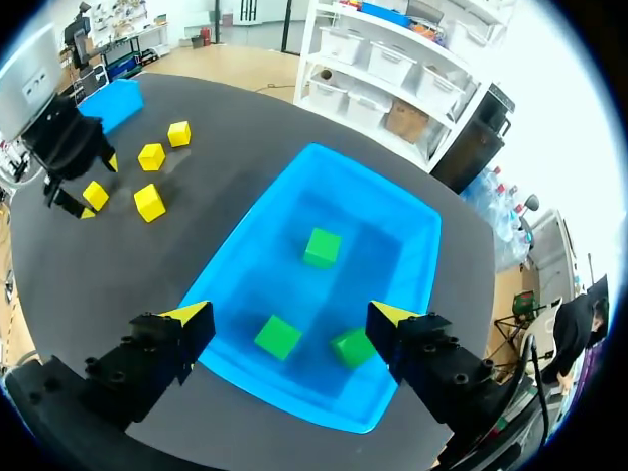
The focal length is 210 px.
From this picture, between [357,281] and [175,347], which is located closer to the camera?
[175,347]

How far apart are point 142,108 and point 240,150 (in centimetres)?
33.8

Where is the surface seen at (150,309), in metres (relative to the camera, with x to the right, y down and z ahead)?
(-0.174, 0.082, 0.170)

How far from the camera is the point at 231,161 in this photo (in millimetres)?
276

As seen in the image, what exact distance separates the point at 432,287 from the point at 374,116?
53.04 inches

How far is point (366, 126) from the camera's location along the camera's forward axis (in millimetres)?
1342

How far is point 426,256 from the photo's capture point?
189 millimetres

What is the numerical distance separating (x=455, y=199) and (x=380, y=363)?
0.335 m

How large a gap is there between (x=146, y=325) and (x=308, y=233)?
19.6cm

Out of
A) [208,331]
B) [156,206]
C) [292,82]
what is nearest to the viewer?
[208,331]

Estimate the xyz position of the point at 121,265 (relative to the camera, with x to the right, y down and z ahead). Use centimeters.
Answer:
(-23.3, 3.9, 17.8)

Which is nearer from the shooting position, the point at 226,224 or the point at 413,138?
the point at 226,224

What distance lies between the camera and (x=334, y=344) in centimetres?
17.3

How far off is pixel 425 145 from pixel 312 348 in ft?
5.687

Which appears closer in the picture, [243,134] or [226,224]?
[226,224]

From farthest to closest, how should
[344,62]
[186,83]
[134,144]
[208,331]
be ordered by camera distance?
[344,62] > [186,83] > [134,144] > [208,331]

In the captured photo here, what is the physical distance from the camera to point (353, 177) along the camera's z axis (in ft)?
0.730

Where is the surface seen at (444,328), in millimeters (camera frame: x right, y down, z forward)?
(55, 39, 71)

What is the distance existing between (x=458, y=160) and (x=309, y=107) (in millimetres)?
1172

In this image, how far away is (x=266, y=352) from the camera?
0.584ft

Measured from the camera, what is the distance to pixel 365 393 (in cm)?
14.0

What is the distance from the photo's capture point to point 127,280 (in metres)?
0.174

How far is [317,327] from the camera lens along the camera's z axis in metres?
0.199
